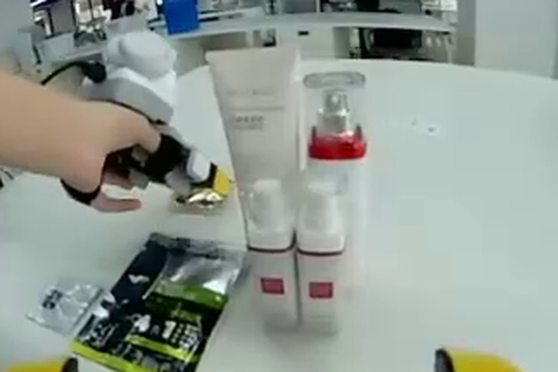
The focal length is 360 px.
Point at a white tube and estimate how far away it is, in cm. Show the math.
Position in the image: (253, 78)
Endpoints: (221, 118), (298, 118)
Size in the image = 298 − 221 = 77 px
Real size ≈ 4.9 cm
Depth = focal length × real size / size in the image = 360 × 4.9 / 77 = 22.9 cm
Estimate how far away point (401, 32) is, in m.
2.617
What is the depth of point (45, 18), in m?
4.610
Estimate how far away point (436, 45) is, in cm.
238.0
